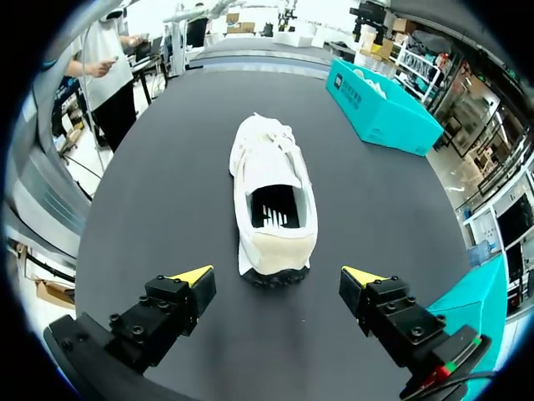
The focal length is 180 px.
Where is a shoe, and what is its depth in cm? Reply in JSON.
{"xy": [273, 194], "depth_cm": 23.7}
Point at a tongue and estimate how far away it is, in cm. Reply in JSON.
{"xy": [268, 167], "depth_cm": 19.5}
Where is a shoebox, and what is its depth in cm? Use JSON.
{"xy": [395, 121], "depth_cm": 33.6}
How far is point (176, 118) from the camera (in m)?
0.374
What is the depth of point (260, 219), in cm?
21.9
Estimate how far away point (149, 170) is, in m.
0.281
